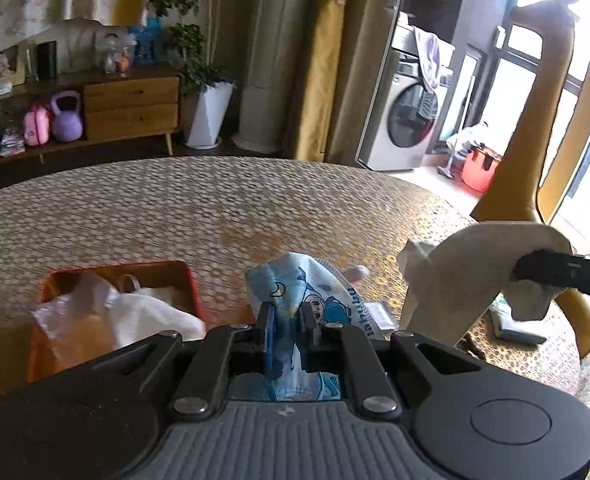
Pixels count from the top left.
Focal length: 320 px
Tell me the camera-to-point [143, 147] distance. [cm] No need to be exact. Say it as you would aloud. One hundred fifty-nine centimetres
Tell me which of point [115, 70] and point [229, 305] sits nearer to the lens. Point [229, 305]
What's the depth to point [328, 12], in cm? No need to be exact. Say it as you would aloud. One hundred twenty-nine centimetres
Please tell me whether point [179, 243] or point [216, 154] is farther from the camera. Point [216, 154]
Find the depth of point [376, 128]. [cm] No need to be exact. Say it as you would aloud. One hundred seventy-eight centimetres
